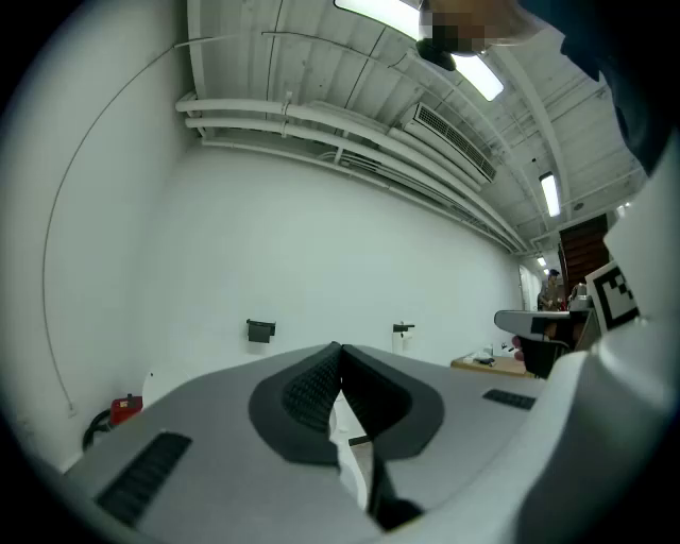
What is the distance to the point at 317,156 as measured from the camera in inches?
53.61

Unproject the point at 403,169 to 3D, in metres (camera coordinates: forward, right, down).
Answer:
(1.316, 0.612, -0.952)

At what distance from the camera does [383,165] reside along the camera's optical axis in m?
1.410

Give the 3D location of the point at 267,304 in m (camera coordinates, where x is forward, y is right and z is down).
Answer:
(1.015, -0.487, 0.241)

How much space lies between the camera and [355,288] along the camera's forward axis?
4.108 ft

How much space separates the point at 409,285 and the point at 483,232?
2.041m

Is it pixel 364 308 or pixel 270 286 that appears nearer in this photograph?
pixel 270 286

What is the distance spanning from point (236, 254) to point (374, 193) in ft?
4.620

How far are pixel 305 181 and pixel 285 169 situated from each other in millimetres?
227

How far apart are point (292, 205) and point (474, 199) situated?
2.061 meters

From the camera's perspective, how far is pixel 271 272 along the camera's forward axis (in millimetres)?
1069

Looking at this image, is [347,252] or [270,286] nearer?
[270,286]

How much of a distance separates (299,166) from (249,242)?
0.881m

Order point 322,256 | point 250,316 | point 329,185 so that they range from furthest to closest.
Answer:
1. point 329,185
2. point 322,256
3. point 250,316

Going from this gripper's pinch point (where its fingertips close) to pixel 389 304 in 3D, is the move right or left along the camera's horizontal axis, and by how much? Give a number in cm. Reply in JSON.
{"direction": "right", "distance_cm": 42.7}

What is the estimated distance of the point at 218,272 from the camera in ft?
3.104

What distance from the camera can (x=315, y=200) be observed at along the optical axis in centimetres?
131.1

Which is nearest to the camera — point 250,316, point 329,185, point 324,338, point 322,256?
point 250,316

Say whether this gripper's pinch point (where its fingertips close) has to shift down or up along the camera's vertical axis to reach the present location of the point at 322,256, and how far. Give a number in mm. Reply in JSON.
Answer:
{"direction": "up", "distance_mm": 150}

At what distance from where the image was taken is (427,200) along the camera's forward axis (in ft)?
5.779

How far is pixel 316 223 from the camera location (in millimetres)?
1266

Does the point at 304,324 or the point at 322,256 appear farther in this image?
the point at 322,256

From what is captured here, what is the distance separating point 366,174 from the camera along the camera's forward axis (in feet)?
4.799

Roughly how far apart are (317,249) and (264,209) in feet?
1.736

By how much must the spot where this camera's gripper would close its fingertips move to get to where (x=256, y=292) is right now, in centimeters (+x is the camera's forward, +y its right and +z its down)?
(89.8, -56.9, 10.8)

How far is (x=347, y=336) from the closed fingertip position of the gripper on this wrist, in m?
1.131

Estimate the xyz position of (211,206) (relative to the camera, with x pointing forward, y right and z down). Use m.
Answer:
(1.009, -0.997, -0.491)
